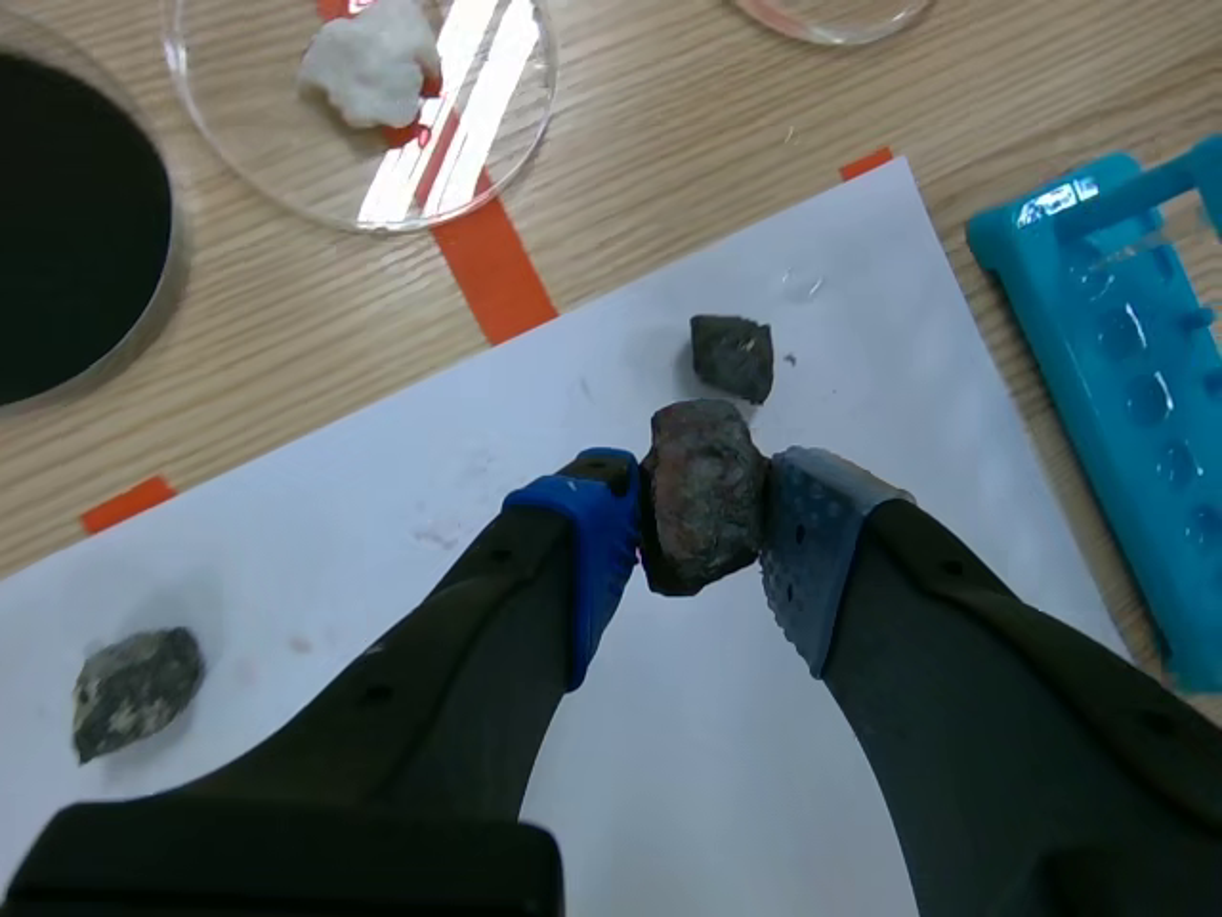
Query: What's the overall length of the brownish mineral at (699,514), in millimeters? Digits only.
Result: 35
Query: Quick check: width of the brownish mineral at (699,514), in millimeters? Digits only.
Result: 23
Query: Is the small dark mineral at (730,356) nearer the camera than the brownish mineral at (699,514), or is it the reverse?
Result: brownish mineral
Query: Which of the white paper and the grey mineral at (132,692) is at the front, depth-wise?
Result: grey mineral
